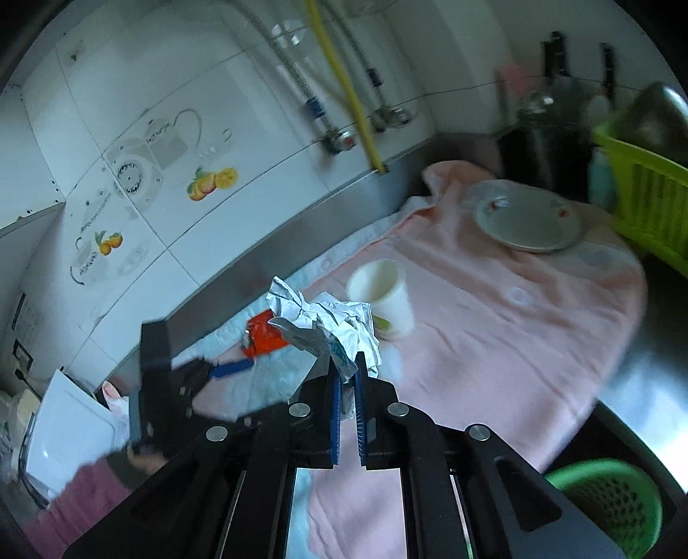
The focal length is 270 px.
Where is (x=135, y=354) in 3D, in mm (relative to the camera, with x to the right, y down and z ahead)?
(-481, 143, 462)

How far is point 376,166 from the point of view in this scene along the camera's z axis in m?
0.509

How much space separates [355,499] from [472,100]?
665 millimetres

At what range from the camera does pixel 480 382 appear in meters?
0.231

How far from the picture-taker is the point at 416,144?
52.8 cm

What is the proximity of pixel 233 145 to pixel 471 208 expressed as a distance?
0.450 m

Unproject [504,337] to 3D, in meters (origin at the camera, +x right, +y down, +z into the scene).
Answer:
(0.178, 0.050, 0.251)

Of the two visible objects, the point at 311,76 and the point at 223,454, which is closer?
the point at 223,454

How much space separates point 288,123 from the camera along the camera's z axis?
41.8 centimetres

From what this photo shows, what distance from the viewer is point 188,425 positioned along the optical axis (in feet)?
0.620

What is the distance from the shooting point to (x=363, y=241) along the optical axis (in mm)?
524

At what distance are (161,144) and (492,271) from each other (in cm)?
58.3

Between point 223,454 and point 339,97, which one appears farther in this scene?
point 339,97

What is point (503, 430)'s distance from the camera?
184 millimetres

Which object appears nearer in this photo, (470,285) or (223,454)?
(223,454)

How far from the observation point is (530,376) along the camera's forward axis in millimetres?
202

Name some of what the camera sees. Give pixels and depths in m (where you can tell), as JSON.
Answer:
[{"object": "green basket", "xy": [610, 495]}, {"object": "white plate", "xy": [529, 219], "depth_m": 0.351}, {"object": "red wrapper", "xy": [262, 338], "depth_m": 0.429}, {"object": "paper cup", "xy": [382, 295]}]

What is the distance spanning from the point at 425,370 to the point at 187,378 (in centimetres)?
27.1
